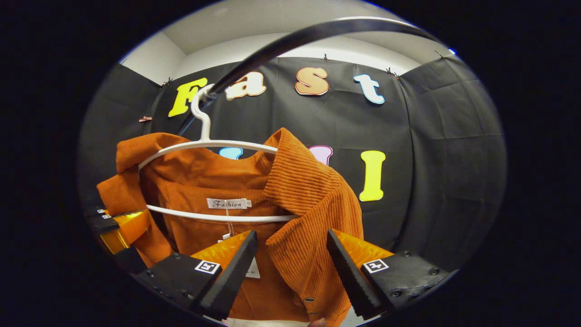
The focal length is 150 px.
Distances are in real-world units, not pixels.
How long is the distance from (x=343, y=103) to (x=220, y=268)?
873 millimetres

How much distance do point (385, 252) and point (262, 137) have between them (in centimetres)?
71.1

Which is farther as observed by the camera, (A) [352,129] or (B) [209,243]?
(A) [352,129]

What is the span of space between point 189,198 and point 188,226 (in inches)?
2.11

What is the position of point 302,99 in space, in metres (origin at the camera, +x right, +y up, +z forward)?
(0.059, 0.420, 0.711)

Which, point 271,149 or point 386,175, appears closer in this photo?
point 271,149

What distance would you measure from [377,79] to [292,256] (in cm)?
119.7

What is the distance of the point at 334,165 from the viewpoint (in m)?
0.695

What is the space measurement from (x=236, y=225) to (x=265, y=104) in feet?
2.384

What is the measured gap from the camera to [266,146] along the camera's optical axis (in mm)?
152

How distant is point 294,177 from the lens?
0.140 metres

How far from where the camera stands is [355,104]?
706mm

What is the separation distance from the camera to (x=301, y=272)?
0.438ft

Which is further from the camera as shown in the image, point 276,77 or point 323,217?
point 276,77

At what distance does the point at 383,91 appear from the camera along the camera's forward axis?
0.708 m

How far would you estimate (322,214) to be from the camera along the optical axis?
0.149 m

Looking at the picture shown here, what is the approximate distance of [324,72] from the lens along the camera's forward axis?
2.362 ft

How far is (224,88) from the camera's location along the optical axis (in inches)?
5.19

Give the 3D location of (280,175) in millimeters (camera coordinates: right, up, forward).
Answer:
(-11, -9, 136)

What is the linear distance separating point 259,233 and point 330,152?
61.2cm

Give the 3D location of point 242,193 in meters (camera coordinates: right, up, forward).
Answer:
(-0.059, -0.036, 0.164)
